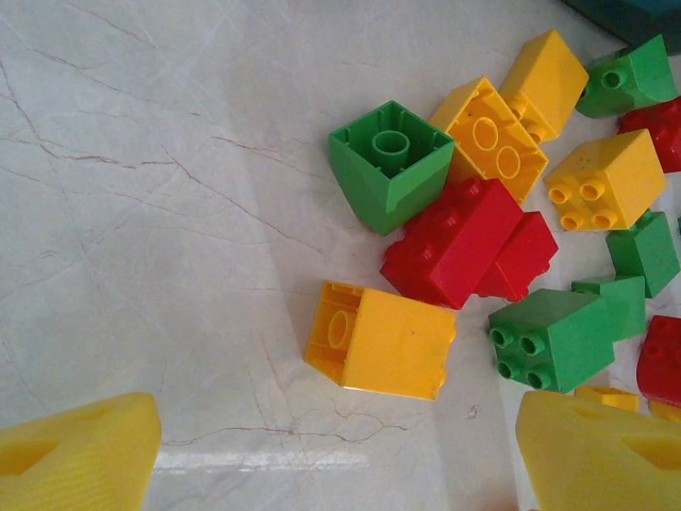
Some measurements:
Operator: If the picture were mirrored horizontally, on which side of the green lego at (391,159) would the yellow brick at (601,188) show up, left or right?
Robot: left
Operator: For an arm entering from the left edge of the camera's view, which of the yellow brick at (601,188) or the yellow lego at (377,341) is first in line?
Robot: the yellow lego
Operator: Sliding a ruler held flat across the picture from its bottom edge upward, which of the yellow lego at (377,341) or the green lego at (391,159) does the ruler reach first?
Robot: the yellow lego
